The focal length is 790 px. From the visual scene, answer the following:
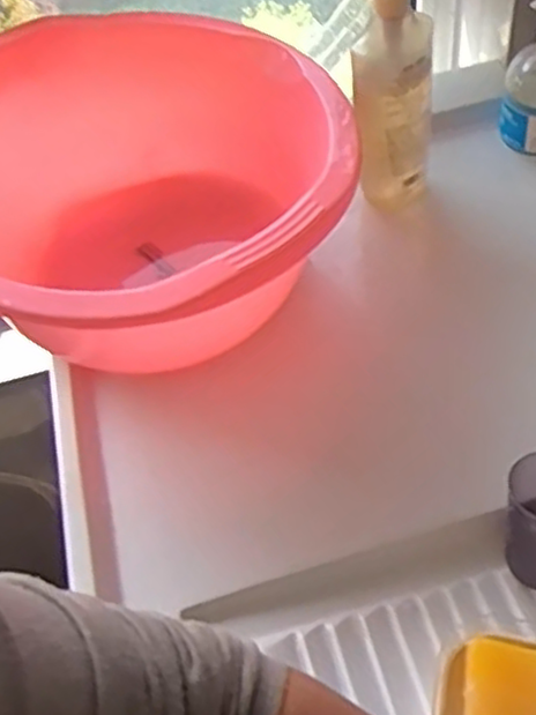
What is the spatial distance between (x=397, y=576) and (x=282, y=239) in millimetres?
260

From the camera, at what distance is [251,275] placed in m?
0.537

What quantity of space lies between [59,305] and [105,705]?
0.300 meters

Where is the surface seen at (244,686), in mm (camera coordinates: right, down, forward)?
(-9, 139, 349)

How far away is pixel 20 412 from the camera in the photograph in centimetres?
180.1

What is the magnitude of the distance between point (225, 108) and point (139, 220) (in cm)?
15.7

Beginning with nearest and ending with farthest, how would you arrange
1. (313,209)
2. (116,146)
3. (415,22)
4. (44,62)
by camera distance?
1. (313,209)
2. (415,22)
3. (44,62)
4. (116,146)

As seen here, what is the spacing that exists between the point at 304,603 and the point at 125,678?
0.946 ft

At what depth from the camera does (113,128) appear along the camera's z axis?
2.686ft

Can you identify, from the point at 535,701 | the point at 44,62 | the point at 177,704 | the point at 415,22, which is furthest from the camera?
the point at 44,62

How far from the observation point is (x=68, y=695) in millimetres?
287

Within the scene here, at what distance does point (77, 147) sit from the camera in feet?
2.666

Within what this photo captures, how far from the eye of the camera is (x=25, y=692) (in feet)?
0.886

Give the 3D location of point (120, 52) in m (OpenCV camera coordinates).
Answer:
(-0.143, -0.298, 0.761)

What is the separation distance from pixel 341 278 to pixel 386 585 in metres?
0.329

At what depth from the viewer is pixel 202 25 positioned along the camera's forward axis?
75.8 cm

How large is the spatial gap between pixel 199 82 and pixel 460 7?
1.276 feet

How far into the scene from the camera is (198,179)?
0.809 m

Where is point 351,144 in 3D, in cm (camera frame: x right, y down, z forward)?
(6.6, -16.8, 61.0)

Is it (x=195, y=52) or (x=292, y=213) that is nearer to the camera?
(x=292, y=213)

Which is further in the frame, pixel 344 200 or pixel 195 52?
pixel 195 52

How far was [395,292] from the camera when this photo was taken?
2.690 feet

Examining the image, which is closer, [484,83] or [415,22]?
[415,22]
